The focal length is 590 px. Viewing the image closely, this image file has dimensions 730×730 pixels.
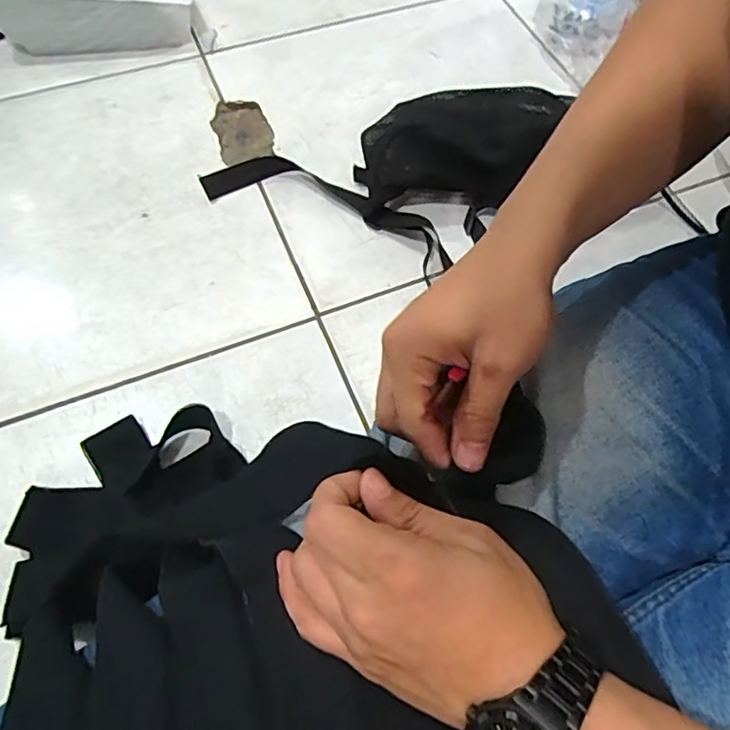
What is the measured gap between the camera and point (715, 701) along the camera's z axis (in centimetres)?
26.2

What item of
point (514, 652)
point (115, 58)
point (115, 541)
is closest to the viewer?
point (514, 652)

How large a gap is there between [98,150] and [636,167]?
0.545 meters

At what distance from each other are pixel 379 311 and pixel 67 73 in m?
0.473

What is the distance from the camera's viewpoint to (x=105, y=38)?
0.679m

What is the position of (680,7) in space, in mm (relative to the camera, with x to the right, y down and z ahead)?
(170, -193, 311)

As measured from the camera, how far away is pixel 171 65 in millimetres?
692

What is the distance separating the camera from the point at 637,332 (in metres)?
0.339

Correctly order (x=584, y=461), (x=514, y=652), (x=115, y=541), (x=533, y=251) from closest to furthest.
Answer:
(x=514, y=652) < (x=533, y=251) < (x=584, y=461) < (x=115, y=541)

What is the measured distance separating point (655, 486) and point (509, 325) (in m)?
0.131

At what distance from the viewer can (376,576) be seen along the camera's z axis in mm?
235

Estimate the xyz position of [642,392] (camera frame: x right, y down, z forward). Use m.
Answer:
(0.154, 0.015, 0.325)

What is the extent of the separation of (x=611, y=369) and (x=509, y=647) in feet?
0.550

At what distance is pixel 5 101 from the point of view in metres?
0.662

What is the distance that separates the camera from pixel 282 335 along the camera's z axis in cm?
52.8

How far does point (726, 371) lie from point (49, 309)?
20.76 inches

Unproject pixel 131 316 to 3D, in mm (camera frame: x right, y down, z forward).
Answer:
(-205, -43, 530)

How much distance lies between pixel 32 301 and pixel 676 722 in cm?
55.6

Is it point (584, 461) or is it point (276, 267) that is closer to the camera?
point (584, 461)

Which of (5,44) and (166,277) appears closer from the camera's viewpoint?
(166,277)

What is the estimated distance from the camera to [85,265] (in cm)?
56.1

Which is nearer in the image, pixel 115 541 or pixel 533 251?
pixel 533 251

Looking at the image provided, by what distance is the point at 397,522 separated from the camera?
10.42 inches
